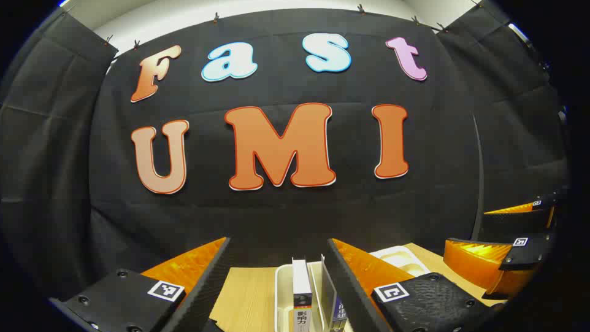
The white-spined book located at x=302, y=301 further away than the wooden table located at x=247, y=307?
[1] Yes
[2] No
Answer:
2
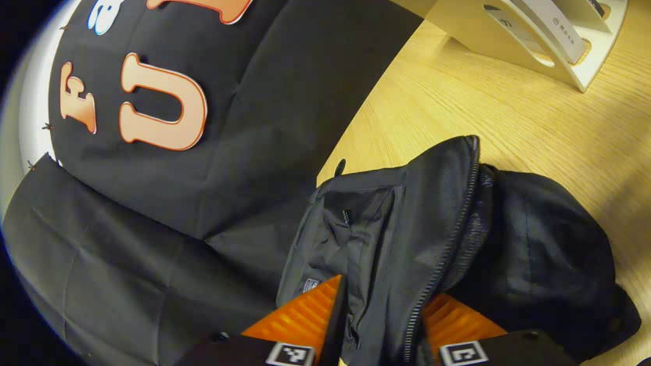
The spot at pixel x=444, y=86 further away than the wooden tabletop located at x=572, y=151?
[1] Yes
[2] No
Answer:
1
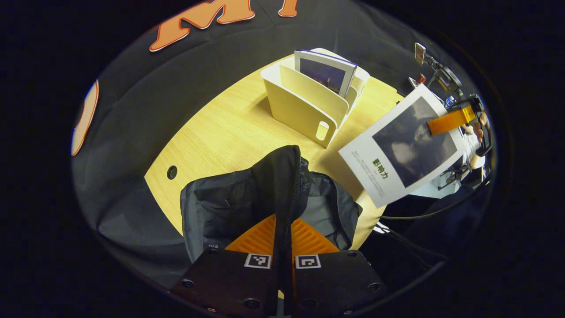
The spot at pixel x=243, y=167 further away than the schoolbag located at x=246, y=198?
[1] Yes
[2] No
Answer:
1
